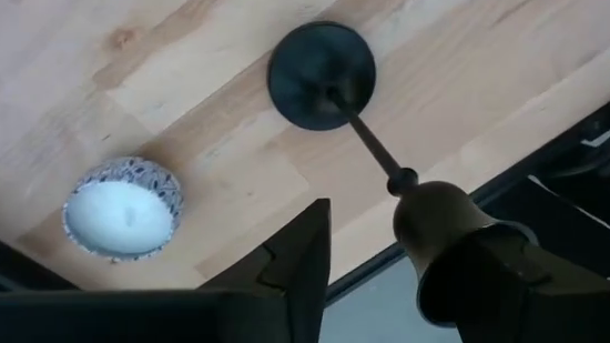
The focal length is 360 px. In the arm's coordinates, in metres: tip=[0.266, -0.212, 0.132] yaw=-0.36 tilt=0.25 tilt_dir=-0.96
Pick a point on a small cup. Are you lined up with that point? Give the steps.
Small cup: pixel (439, 225)
Going straight down, the gripper lands at: (318, 83)
Offset right in the image ≈ 0.006 m
Offset up in the image ≈ 0.015 m (as if seen from straight overhead; perspective puts the point's pixel below the landing spot)
Image right, in the arm's axes = (cos(yaw), sin(yaw)) = (cos(-0.36), sin(-0.36)) = (0.936, -0.352)
Image up, in the arm's axes = (-sin(yaw), cos(yaw)) = (0.352, 0.936)
Move = offset right * image right + offset up * image up = 0.006 * (0.936, -0.352) + 0.015 * (0.352, 0.936) = (0.011, 0.012) m
New position = tip + move = (0.266, -0.212) + (0.011, 0.012) = (0.277, -0.200) m
Length of the move = sqrt(0.011^2 + 0.012^2) = 0.016 m
Lined up (within 0.02 m)? 0.016 < 0.02, so yes
